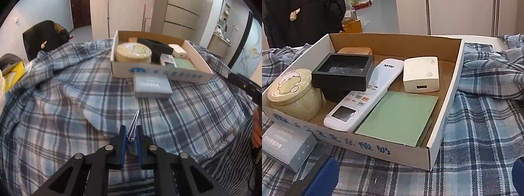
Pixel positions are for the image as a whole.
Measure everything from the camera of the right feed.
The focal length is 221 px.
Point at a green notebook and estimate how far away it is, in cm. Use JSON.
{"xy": [398, 118], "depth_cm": 24.1}
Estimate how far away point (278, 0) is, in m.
1.152
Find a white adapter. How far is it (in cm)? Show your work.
Location: (421, 74)
Endpoints: (403, 76), (439, 74)
Size in pixels = √((439 - 403)² + (76 - 74)²) = 36 px
Real size ≈ 4.5 cm
Depth = focal length · real size / size in pixels = 221 · 4.5 / 36 = 27.6 cm
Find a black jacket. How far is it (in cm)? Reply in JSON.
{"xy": [299, 7], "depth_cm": 122.1}
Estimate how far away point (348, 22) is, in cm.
211.5
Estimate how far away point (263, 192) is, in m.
0.173
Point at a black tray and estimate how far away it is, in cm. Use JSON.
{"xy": [343, 72], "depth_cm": 25.6}
